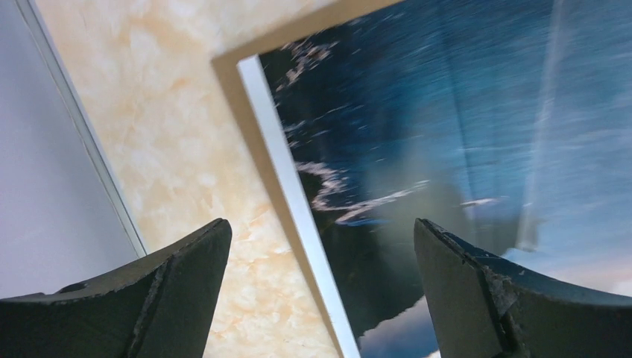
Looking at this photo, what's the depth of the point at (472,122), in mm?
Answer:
248
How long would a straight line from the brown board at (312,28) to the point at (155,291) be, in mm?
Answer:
221
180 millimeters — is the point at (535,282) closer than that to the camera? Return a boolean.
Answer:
True
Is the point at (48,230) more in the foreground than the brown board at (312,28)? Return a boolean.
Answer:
False
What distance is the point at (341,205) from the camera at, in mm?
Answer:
279
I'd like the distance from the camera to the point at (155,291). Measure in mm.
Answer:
81
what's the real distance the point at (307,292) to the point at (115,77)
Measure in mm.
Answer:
258
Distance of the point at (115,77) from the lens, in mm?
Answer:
276
